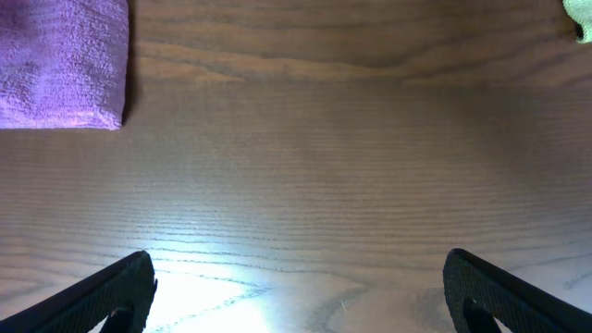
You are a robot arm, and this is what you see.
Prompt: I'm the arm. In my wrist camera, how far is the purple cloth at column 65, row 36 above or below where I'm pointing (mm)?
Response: up by 66 mm

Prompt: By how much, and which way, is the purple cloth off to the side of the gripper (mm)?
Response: left by 174 mm

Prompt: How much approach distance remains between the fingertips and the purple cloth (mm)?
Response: around 172 mm

